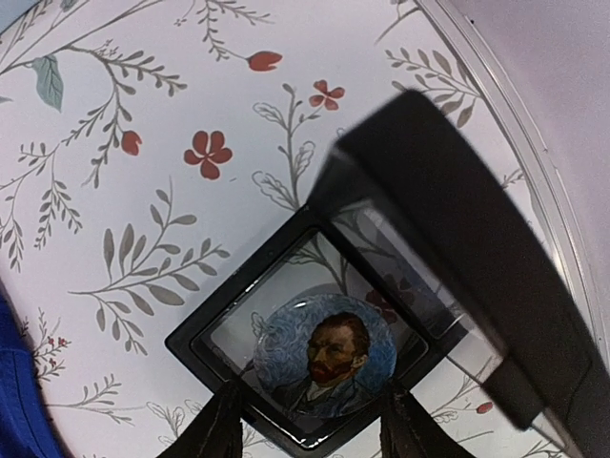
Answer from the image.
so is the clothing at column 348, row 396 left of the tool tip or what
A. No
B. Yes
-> A
